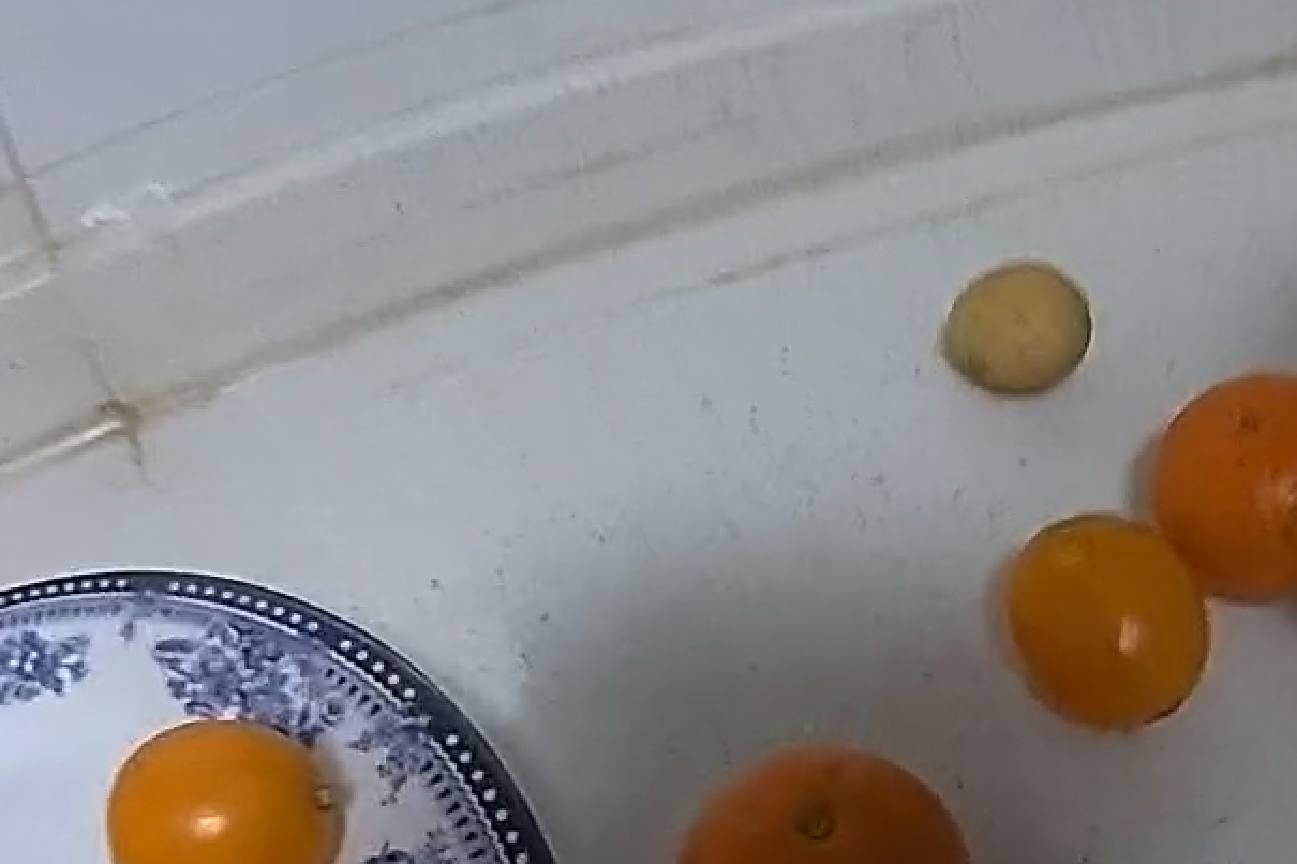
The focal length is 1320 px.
Centring the small tan fruit seen at x=1019, y=326 horizontally in the frame: does it need to travel right or left?
Answer:
left
Quick check: is the small tan fruit seen at x=1019, y=326 too wide for fingers that open to 7 centimeters?
Answer:
No.
